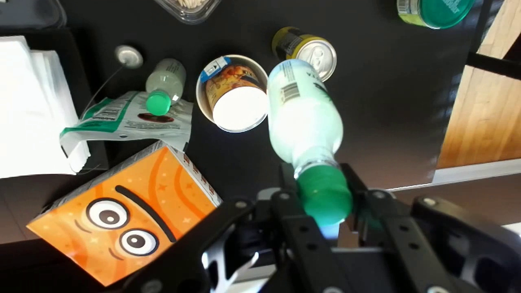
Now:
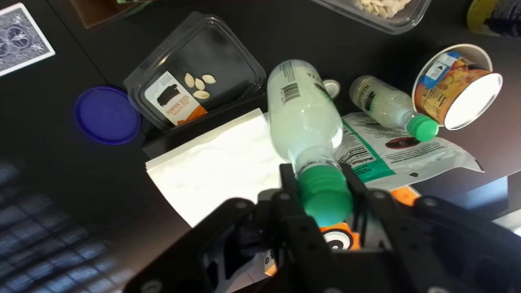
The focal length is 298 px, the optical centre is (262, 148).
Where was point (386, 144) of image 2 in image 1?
[140, 114]
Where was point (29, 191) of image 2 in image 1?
out of view
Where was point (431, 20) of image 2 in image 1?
[241, 33]
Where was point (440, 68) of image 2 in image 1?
[215, 67]
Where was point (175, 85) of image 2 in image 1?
out of view
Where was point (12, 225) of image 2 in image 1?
out of view
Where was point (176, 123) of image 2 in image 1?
out of view
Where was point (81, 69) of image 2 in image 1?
out of view
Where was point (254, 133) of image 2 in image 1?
[10, 59]
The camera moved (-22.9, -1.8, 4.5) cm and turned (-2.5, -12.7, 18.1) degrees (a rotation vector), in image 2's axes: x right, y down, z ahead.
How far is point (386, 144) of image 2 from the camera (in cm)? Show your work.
In image 1: (140, 114)
Lens distortion: small
With the camera's turn undone = (140, 114) rotated by (2.5, 12.7, -18.1) degrees = (204, 131)
Shift in x = 204 − 386 = -182 px
Pixels from centre = 204 − 262 = -58 px
Depth = (focal length × move right − pixels from centre × move ahead) ÷ shift = (298 × (-22.9) − (-58) × 4.5) ÷ (-182) = (-6824.2 − (-261)) ÷ (-182) = -6563.2 ÷ (-182) = 36.1 cm
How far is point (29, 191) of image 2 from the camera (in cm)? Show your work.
In image 1: out of view, so can't triangulate
Depth ≈ 46.7 cm
